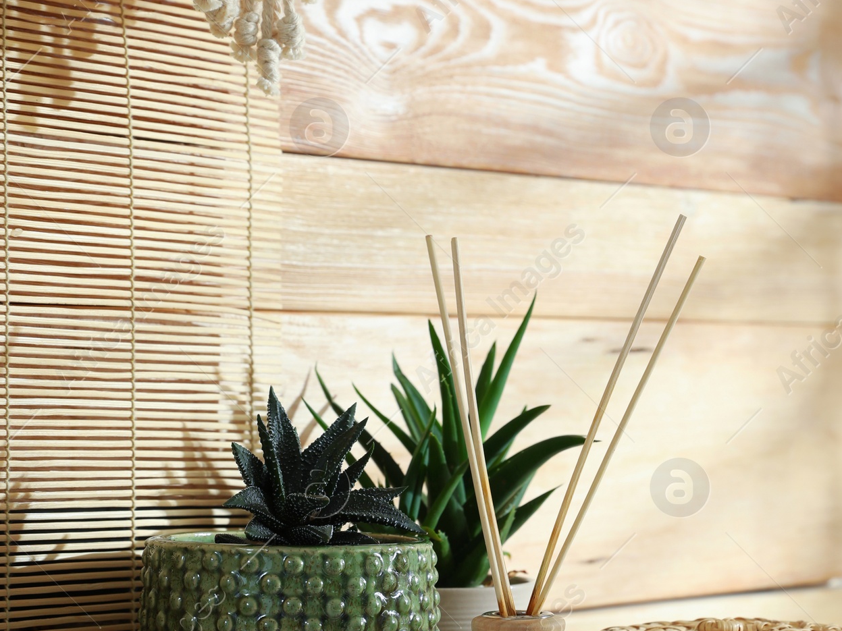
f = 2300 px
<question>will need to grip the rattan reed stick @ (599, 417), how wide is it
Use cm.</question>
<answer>0.3 cm.</answer>
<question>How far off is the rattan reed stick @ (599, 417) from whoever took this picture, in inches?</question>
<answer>36.8 in.</answer>
